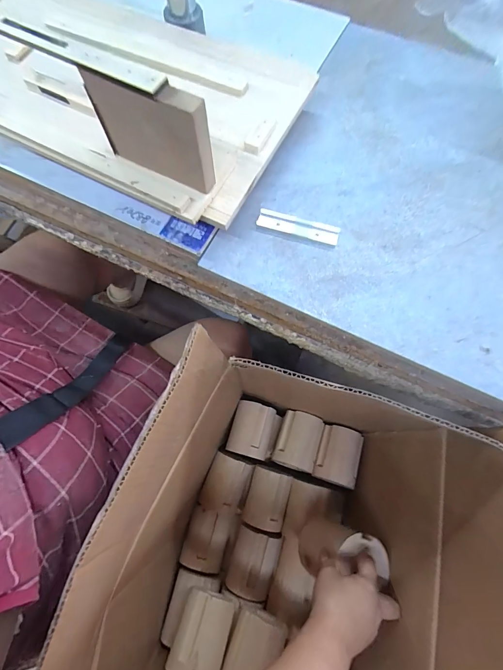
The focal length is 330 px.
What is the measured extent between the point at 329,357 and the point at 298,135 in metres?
0.245

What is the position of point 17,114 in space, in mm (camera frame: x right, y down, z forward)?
(-230, -217, 318)

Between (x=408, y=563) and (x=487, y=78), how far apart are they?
23.01 inches

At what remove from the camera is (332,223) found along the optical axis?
31.9 centimetres

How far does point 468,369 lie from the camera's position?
274 millimetres

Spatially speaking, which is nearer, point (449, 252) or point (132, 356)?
point (449, 252)

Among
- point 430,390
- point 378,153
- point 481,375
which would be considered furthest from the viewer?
point 378,153

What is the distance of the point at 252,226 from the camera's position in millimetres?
319

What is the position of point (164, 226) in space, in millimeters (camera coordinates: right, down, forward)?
(-86, -108, 322)

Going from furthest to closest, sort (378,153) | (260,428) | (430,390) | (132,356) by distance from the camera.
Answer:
(260,428), (132,356), (378,153), (430,390)

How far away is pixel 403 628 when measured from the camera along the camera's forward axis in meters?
0.355

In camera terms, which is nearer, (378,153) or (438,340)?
(438,340)

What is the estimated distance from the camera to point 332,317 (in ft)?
0.953

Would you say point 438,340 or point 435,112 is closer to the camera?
point 438,340

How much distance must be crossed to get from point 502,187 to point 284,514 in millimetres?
591

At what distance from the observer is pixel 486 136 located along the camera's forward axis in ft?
1.165

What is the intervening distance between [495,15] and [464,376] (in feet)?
1.074

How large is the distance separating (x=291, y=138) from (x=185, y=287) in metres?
0.199

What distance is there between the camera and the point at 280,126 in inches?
12.55

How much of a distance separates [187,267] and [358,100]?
0.275 metres

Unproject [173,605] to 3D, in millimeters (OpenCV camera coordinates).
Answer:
(-133, 460, 551)

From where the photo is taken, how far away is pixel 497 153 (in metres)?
0.345

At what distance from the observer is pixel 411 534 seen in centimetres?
39.5
